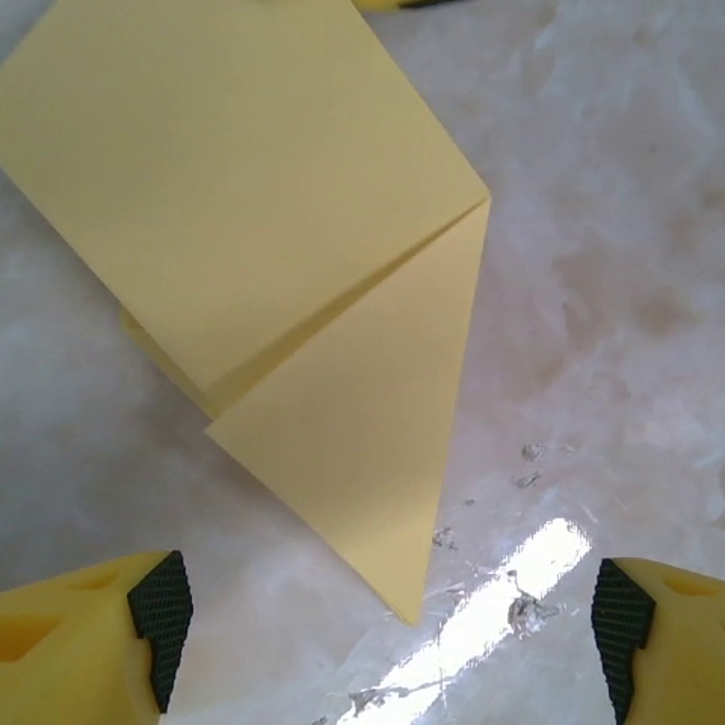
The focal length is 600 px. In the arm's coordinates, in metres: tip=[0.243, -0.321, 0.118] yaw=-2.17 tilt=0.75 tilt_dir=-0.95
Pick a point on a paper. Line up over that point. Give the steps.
Paper: at (263, 198)
Going straight down, the gripper lands at: (294, 547)
Gap right in the image ~ -0.020 m
Gap up in the image ~ 0.087 m
Image right, in the arm's axes = (cos(yaw), sin(yaw)) = (cos(-2.17), sin(-2.17)) = (-0.564, -0.826)
Image up, in the arm's axes = (-sin(yaw), cos(yaw)) = (0.826, -0.564)
Move = gap right * image right + gap up * image up = -0.020 * (-0.564, -0.826) + 0.087 * (0.826, -0.564) = (0.083, -0.033) m
Goal = tip + move = (0.243, -0.321) + (0.083, -0.033) = (0.326, -0.354) m
Distance to move = sqrt(0.083**2 + (-0.033)**2) = 0.089 m
Lined up before moving (within 0.02 m)? 0.089 >= 0.02, so no
